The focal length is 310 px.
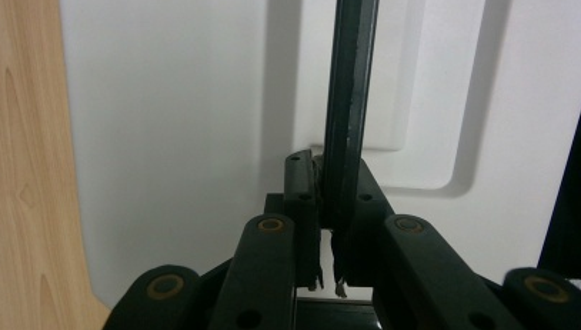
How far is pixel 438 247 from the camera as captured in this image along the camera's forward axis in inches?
2.63

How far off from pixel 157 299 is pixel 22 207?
29.5 cm

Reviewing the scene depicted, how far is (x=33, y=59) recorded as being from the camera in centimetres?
23.8

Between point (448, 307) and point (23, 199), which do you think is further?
point (23, 199)

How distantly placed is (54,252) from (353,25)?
322 mm

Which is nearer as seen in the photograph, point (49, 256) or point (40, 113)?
point (40, 113)

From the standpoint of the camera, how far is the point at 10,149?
253 mm

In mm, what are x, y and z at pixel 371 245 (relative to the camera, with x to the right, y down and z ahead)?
(21, 21, 81)

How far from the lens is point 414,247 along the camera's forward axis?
6.7cm

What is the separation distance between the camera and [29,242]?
27.3 cm

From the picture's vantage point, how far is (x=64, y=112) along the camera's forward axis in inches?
9.74

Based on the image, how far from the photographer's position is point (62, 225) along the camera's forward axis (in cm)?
26.9

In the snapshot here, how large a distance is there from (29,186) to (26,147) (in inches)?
1.32

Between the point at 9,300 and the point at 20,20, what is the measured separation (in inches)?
9.67

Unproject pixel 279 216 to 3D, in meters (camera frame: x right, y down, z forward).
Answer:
(-0.003, 0.013, 0.077)

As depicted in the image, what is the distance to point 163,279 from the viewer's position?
60mm

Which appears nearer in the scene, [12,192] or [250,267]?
[250,267]

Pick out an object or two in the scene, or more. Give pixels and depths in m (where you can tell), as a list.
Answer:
- white lid (176, 139)
- thin black bar (347, 117): 0.077 m
